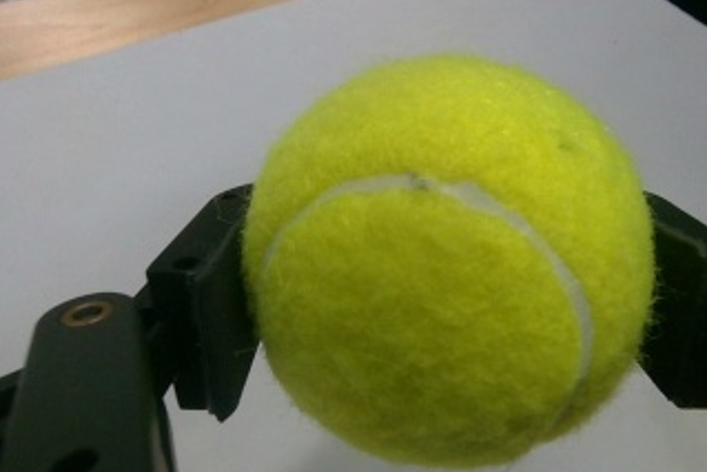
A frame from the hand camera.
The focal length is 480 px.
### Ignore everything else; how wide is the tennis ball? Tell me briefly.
My estimate is 2.6 inches.

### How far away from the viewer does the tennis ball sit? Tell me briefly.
The tennis ball sits about 2.4 inches away.

